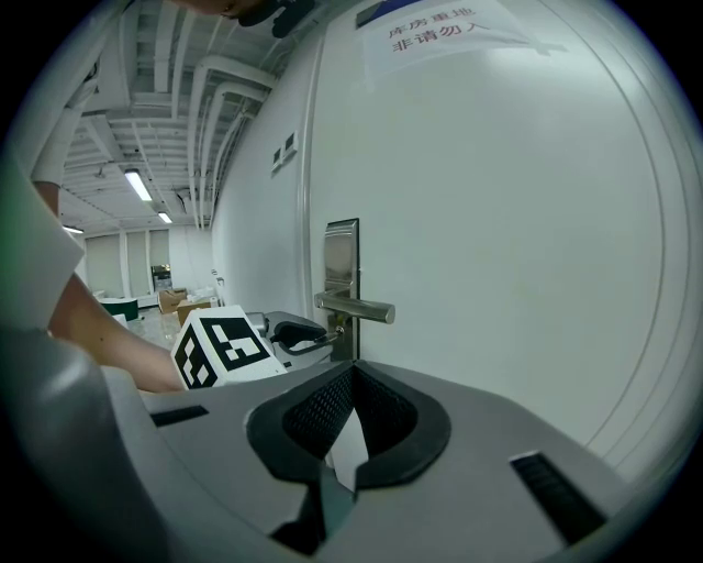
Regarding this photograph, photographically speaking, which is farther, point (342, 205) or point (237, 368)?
point (342, 205)

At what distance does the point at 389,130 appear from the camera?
199 millimetres

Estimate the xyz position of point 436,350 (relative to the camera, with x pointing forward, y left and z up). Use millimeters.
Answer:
(200, -111, -97)

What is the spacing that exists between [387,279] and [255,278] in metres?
0.882

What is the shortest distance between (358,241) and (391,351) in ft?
0.594

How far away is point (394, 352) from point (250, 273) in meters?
1.004

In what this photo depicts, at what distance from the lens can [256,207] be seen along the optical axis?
30.40 inches

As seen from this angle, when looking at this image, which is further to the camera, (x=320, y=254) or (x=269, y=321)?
(x=320, y=254)

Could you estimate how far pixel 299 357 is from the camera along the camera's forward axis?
19.2 cm

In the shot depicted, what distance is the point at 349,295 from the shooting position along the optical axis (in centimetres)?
26.8

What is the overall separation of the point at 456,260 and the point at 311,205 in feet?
0.937

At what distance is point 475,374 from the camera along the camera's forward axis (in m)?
0.168

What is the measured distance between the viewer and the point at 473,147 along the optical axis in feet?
0.456

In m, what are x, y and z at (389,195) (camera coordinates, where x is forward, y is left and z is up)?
(0.216, -0.049, 0.117)

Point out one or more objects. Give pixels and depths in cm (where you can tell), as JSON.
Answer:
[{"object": "handle", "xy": [357, 308], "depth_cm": 20.1}, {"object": "paper notice", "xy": [438, 28]}]

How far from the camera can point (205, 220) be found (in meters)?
3.456

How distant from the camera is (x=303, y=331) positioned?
24.4 centimetres

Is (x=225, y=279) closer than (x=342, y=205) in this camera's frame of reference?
No
